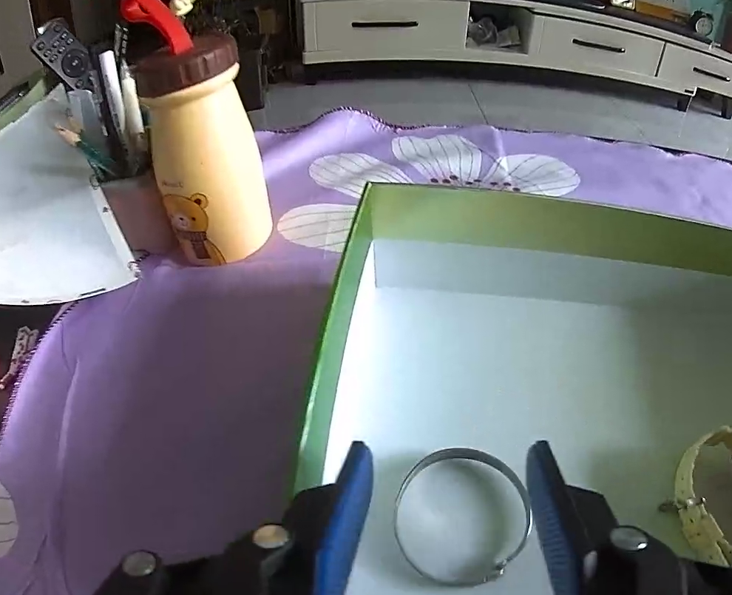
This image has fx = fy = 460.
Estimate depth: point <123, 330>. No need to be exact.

258 millimetres

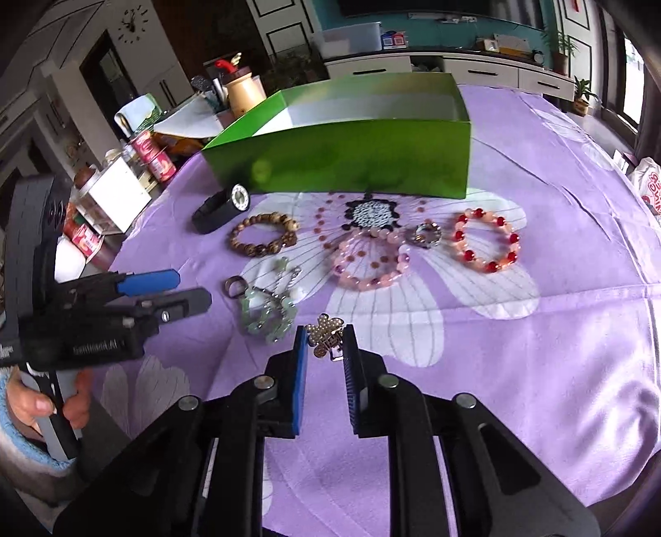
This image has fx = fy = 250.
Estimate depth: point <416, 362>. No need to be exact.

132 millimetres

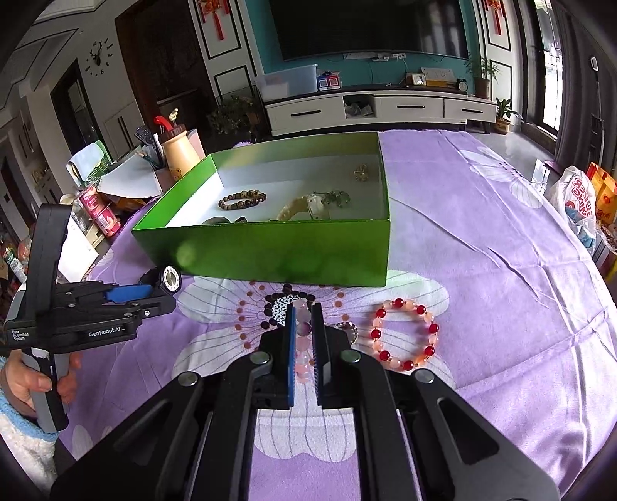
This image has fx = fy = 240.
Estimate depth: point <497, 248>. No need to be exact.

195 millimetres

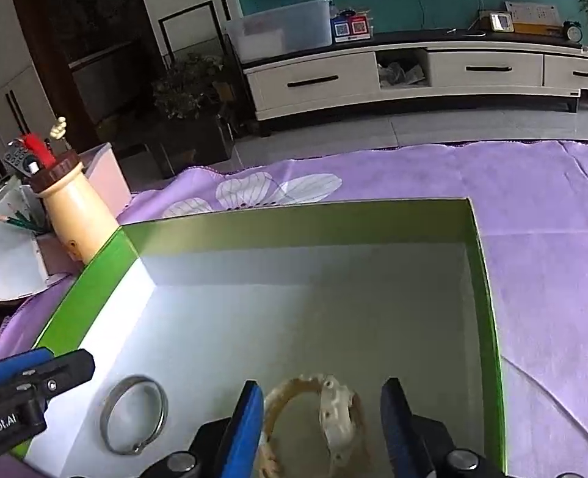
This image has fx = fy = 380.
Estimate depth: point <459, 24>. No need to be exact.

1636 millimetres

